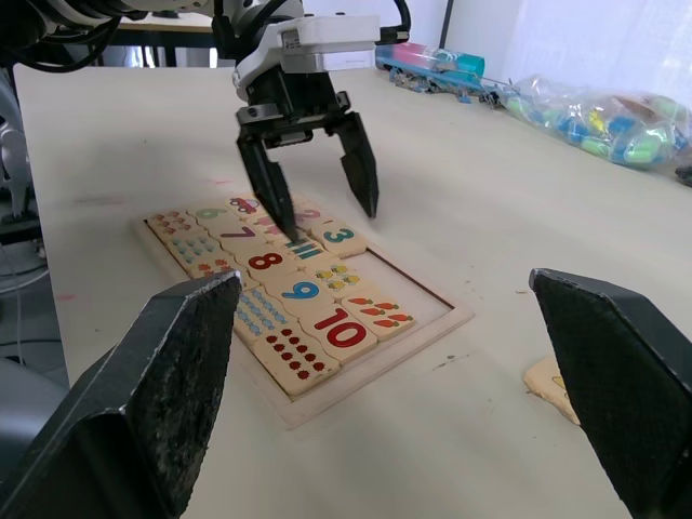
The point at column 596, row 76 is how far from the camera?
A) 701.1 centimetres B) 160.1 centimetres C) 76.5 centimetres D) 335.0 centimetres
C)

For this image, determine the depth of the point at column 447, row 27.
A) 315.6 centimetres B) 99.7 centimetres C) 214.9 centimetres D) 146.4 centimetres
B)

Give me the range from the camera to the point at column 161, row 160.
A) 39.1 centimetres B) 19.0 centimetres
A)

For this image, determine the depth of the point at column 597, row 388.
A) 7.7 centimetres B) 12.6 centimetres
A)

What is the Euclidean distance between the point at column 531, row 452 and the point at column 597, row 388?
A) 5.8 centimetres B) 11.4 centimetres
B)

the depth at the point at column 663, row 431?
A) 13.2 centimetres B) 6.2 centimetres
B)

